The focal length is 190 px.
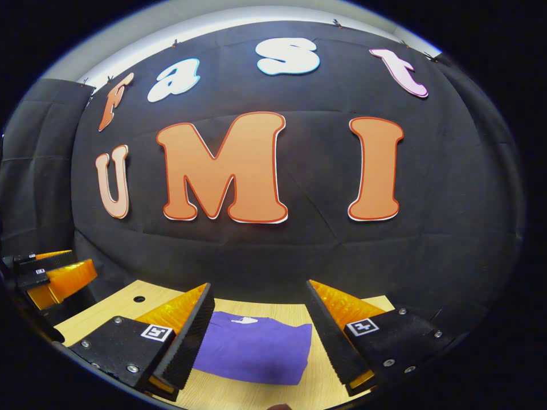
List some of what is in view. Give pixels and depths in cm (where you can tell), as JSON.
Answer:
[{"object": "garment", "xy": [254, 353]}, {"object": "small white tag", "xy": [243, 321], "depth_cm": 47.2}, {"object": "table", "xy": [319, 387]}]

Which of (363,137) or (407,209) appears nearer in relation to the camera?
(363,137)

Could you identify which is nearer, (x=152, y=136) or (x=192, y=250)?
(x=152, y=136)

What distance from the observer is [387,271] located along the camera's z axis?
49.8cm

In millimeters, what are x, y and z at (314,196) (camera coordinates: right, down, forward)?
(98, -24, 434)

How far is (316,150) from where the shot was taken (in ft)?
1.320

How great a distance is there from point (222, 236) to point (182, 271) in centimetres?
27.0

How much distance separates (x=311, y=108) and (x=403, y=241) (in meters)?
0.500

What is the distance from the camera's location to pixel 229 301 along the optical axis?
1.976 ft

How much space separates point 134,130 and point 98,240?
0.657 m

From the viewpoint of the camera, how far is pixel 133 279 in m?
0.643

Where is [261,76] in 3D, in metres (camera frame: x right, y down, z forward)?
(-0.016, -0.383, 0.367)

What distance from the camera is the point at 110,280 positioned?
0.624 metres

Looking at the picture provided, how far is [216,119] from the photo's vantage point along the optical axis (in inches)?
15.74

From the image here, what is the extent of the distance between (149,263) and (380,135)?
3.027 ft

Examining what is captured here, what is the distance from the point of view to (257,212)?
0.452 meters

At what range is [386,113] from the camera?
35.6 cm

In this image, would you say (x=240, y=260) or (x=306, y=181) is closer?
(x=306, y=181)
